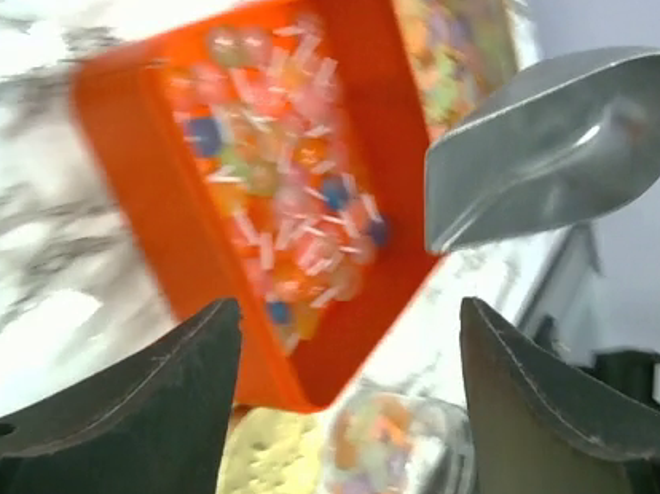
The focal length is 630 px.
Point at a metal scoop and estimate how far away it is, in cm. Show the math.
Pixel: (585, 128)
Edges: (537, 65), (572, 223)
Size in the image = sqrt((572 - 537)^2 + (223 - 65)^2) = 162 px
Physical size: about 7.2 cm
Depth = focal length * physical size / size in the image = 630 * 7.2 / 162 = 28.0 cm
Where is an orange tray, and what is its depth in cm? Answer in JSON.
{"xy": [125, 88], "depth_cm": 23.5}
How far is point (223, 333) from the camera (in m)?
0.124
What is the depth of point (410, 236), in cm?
42.9
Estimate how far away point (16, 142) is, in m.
0.238
